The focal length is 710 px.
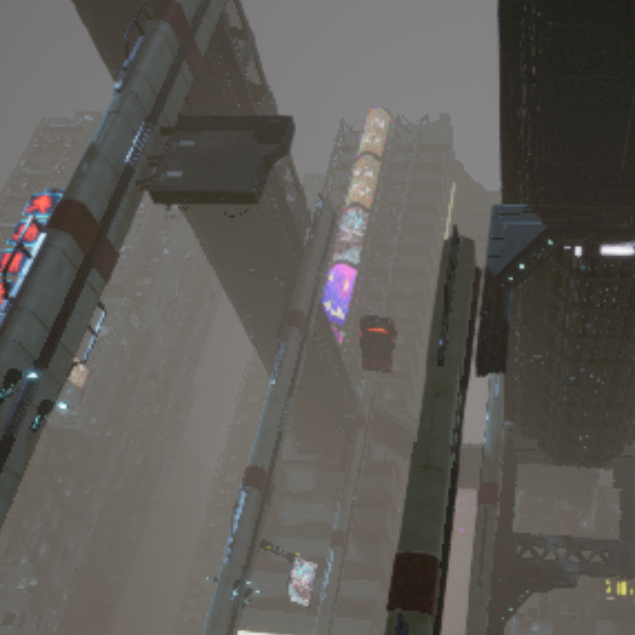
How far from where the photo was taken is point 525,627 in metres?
46.5

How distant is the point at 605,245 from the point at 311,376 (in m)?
33.8

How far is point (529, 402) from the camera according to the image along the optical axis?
2573 centimetres

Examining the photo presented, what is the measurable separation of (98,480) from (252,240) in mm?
36194

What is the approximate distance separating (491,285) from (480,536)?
15098 mm

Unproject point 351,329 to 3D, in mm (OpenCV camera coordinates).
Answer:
(3381, 1424, 64874)

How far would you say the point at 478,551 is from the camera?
2766cm

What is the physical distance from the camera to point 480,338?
16001 mm

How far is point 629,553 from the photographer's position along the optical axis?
27.1 metres

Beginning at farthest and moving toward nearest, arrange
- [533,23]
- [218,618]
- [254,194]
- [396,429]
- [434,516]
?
[396,429] → [218,618] → [254,194] → [533,23] → [434,516]

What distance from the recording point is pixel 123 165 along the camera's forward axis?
23.0 meters

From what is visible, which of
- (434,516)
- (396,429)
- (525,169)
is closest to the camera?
(434,516)

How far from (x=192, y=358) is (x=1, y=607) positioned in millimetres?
32147

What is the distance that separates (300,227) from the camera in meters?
42.8

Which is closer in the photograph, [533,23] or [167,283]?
[533,23]

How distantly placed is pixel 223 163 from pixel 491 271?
378 inches

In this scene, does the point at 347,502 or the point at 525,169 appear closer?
the point at 525,169

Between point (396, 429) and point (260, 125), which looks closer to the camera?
point (260, 125)

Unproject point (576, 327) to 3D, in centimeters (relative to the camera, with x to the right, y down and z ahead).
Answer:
(752, 29, 1995)

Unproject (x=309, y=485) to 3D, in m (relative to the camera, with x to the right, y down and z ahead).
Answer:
(-0.53, 14.11, 58.63)

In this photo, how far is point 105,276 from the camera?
21822 millimetres

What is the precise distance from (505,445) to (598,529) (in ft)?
73.1

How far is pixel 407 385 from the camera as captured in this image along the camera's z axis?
210 ft
